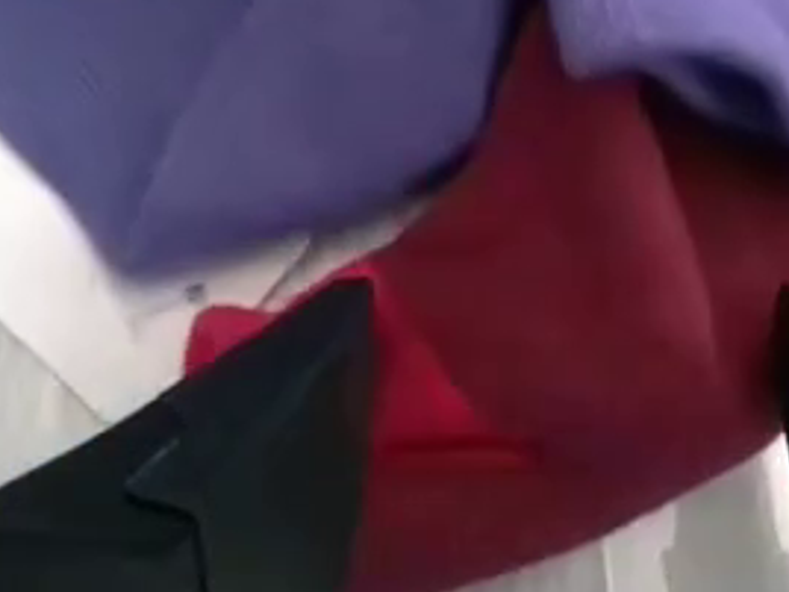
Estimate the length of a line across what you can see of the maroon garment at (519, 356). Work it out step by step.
Physical size ≈ 4.3 cm
Endpoints: (383, 250), (686, 488)
Apparent size = √((686 − 383)² + (488 − 250)²) = 385 px
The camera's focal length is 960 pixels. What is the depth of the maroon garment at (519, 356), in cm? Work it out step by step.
Distance = focal length × physical size / apparent size = 960 × 4.3 / 385 = 10.7 cm
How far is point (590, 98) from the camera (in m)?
0.107
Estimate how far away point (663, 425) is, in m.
0.101
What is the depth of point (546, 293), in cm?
10.5
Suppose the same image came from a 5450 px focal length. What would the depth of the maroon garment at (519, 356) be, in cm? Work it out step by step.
Distance = focal length × physical size / apparent size = 5450 × 4.3 / 385 = 60.9 cm
